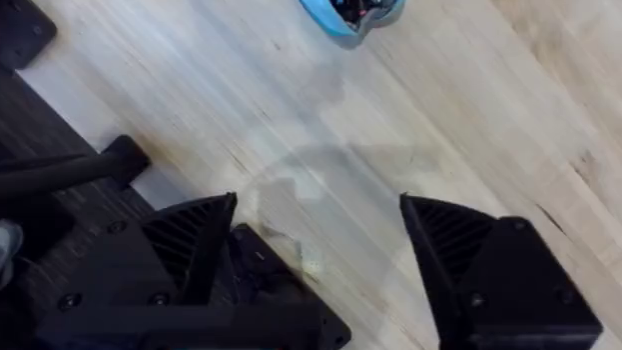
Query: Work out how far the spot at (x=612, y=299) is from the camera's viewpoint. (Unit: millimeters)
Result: 459mm
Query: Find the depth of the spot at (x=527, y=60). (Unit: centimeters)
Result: 41.6cm
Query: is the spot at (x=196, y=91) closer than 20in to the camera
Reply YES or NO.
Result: YES
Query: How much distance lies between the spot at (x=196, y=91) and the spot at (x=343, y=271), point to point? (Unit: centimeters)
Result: 27.8cm
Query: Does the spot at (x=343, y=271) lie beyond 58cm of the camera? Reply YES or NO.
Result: NO
